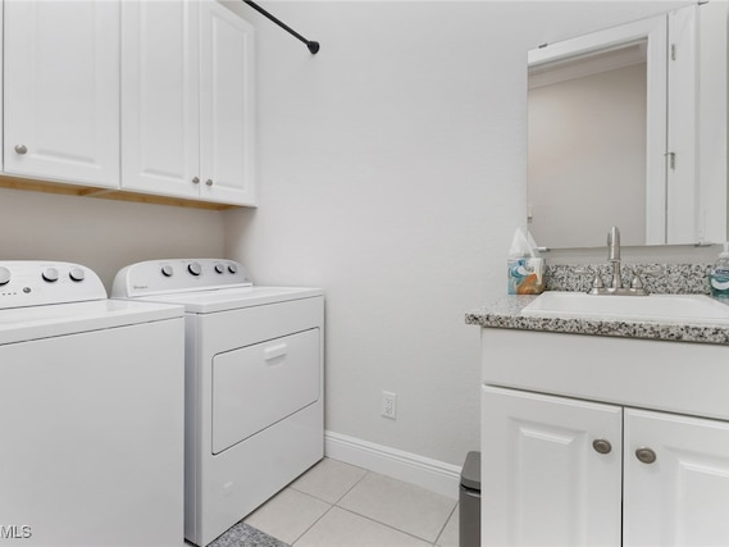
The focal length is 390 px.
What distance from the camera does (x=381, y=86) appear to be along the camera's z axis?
1.85 m

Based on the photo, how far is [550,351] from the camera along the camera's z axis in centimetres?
95

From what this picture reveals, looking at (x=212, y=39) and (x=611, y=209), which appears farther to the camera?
(x=212, y=39)

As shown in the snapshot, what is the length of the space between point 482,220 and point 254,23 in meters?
1.74

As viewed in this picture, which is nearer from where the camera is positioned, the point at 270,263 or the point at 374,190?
the point at 374,190

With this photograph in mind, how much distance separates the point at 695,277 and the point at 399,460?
1356 mm

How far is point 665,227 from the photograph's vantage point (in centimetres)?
136

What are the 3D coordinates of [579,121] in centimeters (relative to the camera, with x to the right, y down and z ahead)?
(78, -56, 147)

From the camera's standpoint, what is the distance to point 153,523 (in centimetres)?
123

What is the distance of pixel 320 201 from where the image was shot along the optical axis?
2.03m

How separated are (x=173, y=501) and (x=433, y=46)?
2.03 m

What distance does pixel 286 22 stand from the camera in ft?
7.05

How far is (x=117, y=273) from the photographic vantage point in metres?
1.82

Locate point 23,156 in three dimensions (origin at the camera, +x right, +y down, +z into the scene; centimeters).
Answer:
(-115, -39, 130)

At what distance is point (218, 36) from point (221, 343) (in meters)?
1.56

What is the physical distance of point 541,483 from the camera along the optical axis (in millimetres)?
977

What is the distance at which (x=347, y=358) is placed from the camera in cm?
199

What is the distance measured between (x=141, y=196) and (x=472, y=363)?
67.2 inches

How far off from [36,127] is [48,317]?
70cm

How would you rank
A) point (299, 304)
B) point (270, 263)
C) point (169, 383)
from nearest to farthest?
point (169, 383) < point (299, 304) < point (270, 263)

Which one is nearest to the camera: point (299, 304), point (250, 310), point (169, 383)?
point (169, 383)

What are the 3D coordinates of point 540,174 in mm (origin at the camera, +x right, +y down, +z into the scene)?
(661, -373, 1513)

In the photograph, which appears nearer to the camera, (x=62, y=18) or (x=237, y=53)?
(x=62, y=18)
